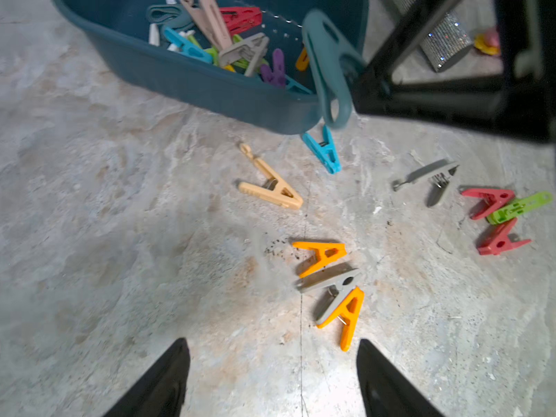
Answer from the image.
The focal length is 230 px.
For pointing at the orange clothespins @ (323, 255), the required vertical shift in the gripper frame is down.
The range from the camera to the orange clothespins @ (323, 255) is 202 millimetres.
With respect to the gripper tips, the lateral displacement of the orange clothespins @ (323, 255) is 43 millimetres right.
